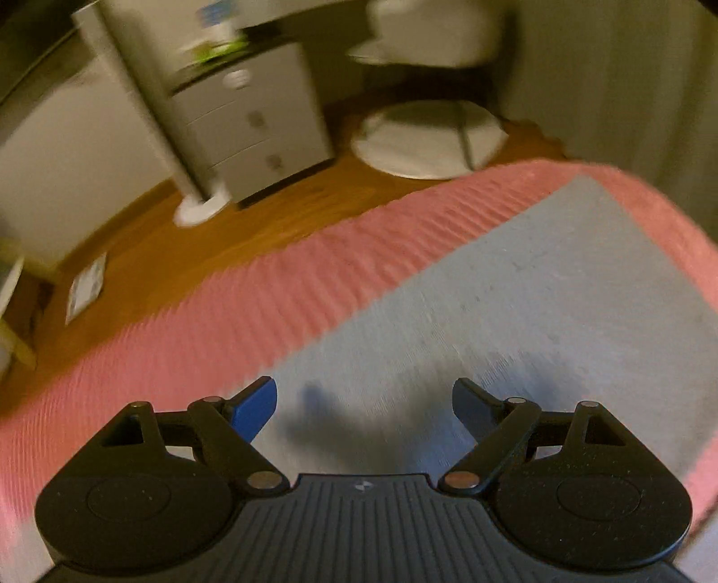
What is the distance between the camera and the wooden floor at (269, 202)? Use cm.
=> 122.8
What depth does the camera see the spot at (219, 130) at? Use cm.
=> 85.0
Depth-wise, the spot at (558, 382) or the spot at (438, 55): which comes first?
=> spot at (558, 382)
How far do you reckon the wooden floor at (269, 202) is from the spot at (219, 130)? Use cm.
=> 40.5
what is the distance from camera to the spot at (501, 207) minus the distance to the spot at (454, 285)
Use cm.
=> 5.4
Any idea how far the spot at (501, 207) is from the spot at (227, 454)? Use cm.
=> 31.2
